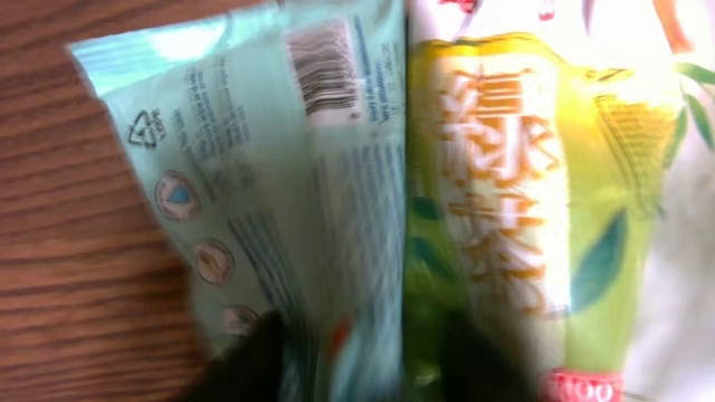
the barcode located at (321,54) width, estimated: 1.5 centimeters
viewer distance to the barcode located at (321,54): 8.8 centimeters
